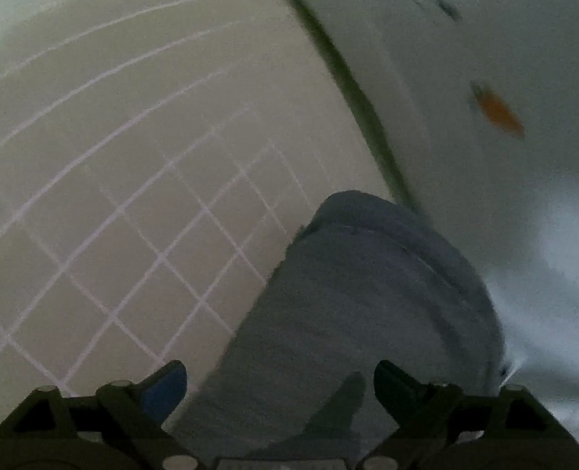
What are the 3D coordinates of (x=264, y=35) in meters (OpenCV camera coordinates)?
(-0.023, -0.195, 0.282)

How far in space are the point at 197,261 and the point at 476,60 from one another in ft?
1.021

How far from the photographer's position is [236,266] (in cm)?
22.2

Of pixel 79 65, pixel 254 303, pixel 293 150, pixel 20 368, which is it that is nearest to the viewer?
pixel 20 368

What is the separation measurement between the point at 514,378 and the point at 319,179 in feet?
2.063

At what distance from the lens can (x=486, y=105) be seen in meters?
0.283

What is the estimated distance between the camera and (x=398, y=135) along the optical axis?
38.1 centimetres

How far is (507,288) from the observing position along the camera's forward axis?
1.437 feet

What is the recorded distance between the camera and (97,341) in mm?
144

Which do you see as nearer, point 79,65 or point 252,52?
point 79,65

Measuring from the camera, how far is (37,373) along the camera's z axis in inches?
4.55

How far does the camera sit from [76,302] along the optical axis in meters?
0.140

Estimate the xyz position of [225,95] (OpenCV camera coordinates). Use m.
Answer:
(-0.047, -0.107, 0.236)

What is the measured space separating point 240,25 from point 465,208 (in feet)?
1.100

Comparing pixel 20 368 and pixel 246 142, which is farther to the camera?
pixel 246 142

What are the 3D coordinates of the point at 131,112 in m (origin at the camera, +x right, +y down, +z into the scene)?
(-0.094, -0.077, 0.178)

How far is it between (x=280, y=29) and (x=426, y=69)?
6.07 inches

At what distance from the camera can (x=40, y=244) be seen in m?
0.130

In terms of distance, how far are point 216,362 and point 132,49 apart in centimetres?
21.4

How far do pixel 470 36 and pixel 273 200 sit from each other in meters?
0.251

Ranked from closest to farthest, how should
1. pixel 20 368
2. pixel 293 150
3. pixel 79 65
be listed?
1. pixel 20 368
2. pixel 79 65
3. pixel 293 150

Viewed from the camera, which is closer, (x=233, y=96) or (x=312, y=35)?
(x=233, y=96)

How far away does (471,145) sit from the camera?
1.067 feet
